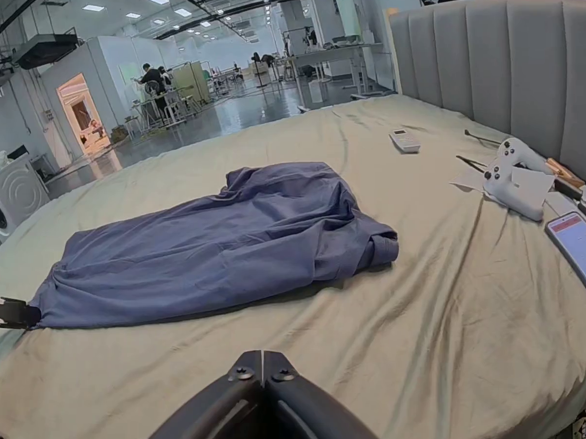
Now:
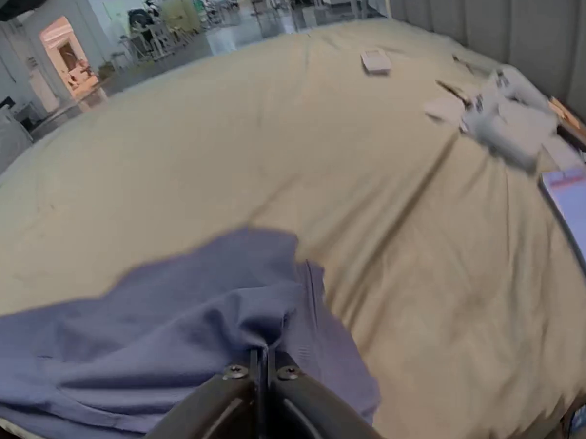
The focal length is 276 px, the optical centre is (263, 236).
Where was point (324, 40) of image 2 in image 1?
[350, 118]
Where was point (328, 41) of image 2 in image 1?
[355, 119]
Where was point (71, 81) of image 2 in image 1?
[83, 140]
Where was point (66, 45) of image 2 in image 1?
[80, 103]
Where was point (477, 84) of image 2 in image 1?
[489, 155]
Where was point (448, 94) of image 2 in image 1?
[469, 167]
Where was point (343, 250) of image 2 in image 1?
[424, 292]
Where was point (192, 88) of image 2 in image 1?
[237, 159]
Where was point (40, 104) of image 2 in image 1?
[52, 159]
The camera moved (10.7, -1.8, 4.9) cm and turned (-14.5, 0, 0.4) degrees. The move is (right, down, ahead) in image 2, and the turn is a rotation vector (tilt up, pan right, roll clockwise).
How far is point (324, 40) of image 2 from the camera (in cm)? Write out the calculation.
In image 1: (350, 118)
Lens distortion: too large to triangulate
Depth ≈ 66.2 cm
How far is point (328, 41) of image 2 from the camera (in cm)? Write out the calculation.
In image 1: (355, 119)
Lens distortion: too large to triangulate
Depth ≈ 64.2 cm
